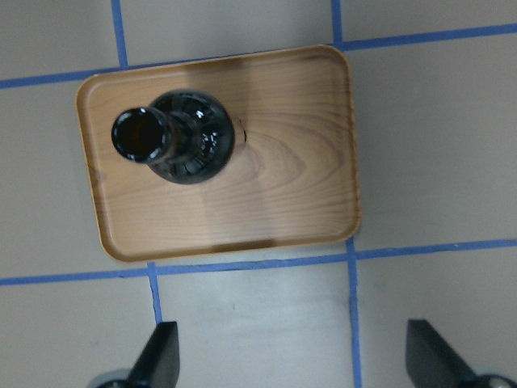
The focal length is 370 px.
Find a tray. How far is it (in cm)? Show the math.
Pixel: (286, 191)
Edges: (88, 170), (354, 140)
Apparent size = sqrt((354 - 88)^2 + (170 - 140)^2) = 268 px
Actual size ≈ 31.2 cm
Depth = focal length * actual size / apparent size = 370 * 31.2 / 268 = 43.1 cm
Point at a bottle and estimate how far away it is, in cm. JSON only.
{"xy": [186, 137], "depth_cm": 22.4}
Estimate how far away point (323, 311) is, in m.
0.462
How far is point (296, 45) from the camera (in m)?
0.416
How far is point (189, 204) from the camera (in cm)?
44.6
